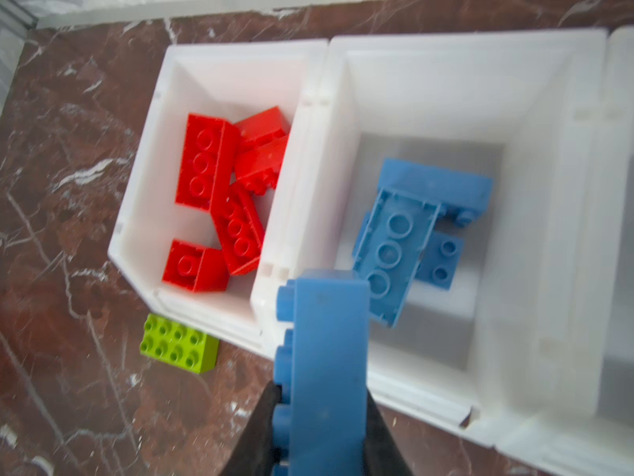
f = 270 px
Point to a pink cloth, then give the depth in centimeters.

This image doesn't seem to have a pink cloth in it.

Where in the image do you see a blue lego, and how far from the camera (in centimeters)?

(329, 329), 6.8 cm

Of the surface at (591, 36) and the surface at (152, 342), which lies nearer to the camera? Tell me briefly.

The surface at (591, 36) is in front.

